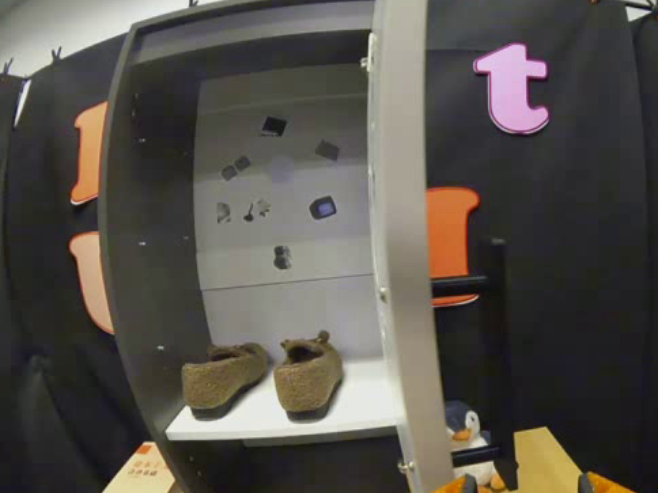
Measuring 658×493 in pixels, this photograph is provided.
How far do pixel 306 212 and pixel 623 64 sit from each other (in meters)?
0.913

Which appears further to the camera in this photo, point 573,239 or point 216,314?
point 573,239

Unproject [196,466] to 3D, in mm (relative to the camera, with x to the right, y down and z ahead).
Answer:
(-240, 353, 588)

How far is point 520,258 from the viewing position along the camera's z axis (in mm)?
968

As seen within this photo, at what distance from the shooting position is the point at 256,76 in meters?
0.783

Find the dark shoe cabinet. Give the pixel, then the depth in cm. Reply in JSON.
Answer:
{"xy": [151, 239], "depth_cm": 62.8}

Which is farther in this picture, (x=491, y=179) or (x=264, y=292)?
(x=491, y=179)

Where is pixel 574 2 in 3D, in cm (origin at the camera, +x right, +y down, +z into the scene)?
(55.8, -80.6, 92.2)

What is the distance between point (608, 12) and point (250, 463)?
1.493 meters

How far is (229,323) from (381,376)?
0.311 m

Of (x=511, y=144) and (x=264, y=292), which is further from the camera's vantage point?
(x=511, y=144)

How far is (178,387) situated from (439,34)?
102.0cm

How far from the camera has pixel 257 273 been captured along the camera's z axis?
79.0 centimetres

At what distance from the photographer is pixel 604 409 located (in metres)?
0.923

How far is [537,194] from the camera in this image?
3.143 ft

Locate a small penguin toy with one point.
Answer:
(464, 439)

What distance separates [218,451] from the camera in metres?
0.692

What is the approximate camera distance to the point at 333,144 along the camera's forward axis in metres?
0.781

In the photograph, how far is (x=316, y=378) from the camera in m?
0.551

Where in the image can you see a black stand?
[494,333]
